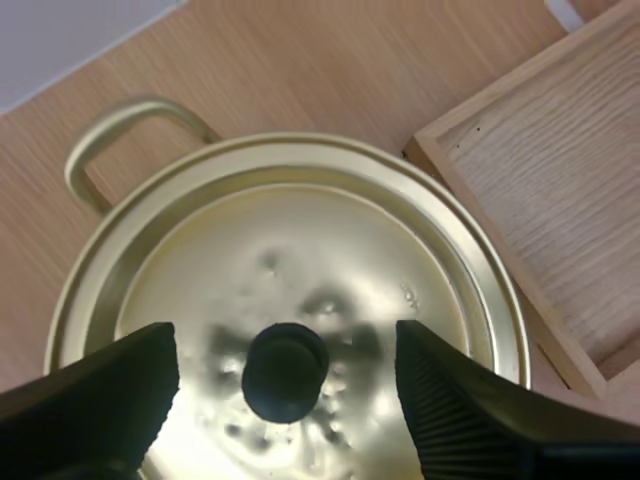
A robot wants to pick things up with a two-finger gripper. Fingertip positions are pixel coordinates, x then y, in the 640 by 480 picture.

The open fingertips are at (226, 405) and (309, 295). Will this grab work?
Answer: Yes

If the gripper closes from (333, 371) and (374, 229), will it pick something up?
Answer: No

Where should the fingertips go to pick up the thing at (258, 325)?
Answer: [[226, 318], [353, 409]]

